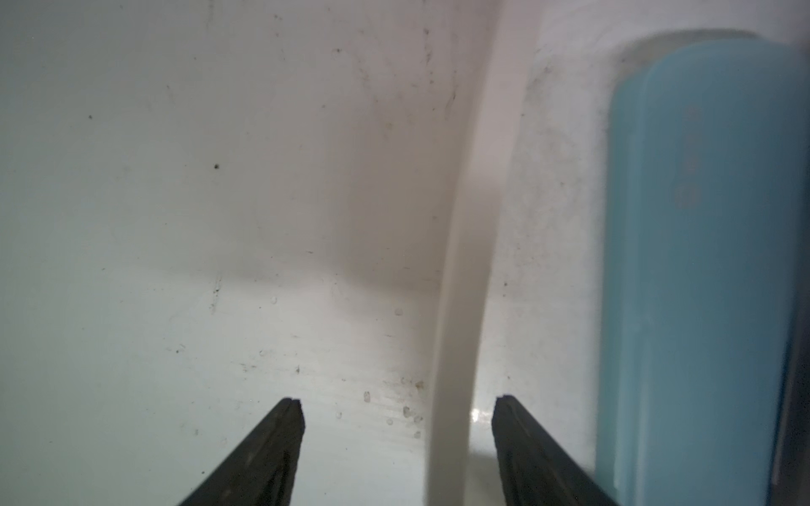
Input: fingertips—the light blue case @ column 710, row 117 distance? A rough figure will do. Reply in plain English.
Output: The distance from the fingertips to the light blue case is 16 cm.
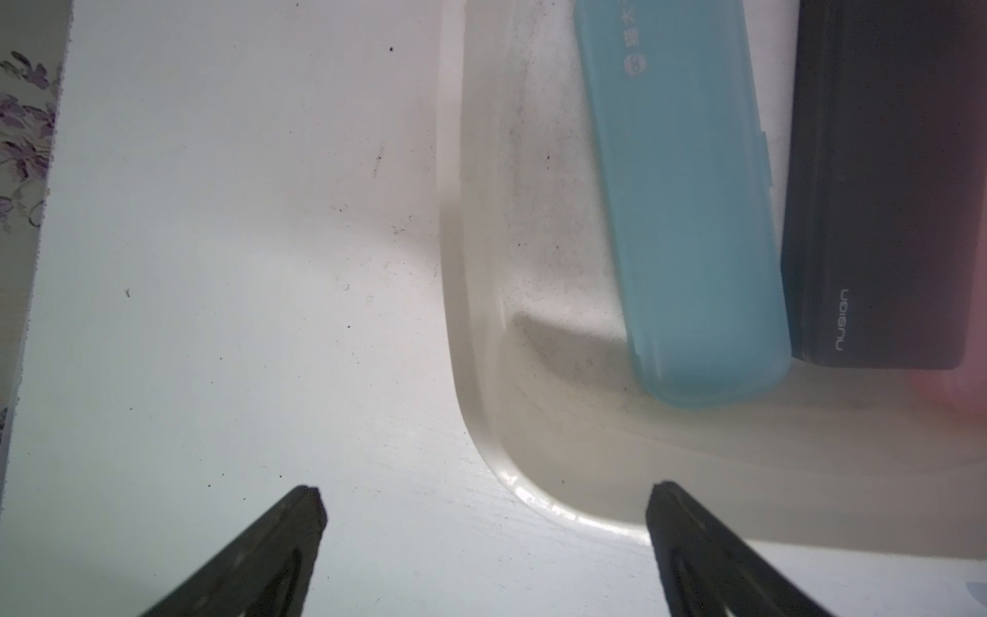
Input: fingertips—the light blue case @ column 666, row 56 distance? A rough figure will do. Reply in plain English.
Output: The distance from the fingertips to the light blue case is 20 cm.
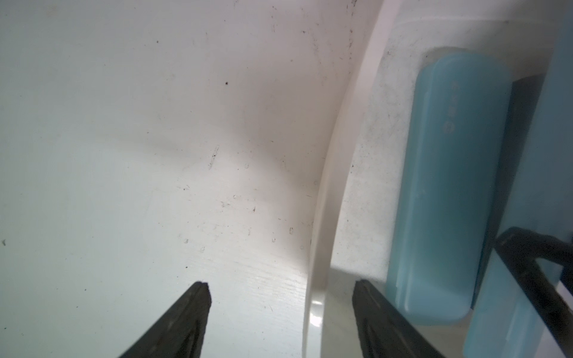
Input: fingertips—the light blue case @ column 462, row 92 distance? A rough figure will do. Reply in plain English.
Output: The distance from the fingertips to the light blue case @ column 462, row 92 is 19 cm.
